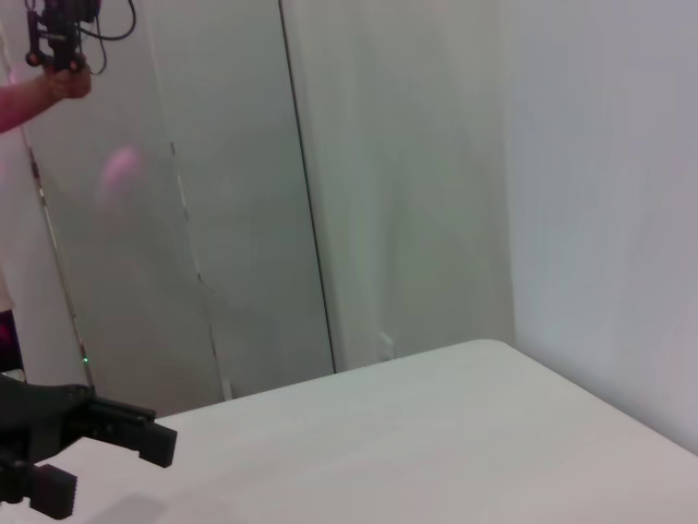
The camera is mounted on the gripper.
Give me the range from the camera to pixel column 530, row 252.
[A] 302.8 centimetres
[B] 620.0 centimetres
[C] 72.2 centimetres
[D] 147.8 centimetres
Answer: C
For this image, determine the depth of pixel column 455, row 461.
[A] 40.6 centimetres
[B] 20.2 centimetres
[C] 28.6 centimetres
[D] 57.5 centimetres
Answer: D
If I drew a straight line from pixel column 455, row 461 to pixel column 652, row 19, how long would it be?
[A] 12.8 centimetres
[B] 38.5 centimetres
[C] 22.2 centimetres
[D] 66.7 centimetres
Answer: B
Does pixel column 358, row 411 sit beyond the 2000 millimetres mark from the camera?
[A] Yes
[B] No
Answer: B
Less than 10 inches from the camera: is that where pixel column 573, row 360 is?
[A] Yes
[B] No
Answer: B
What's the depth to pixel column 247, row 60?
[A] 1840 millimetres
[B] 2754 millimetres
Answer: A
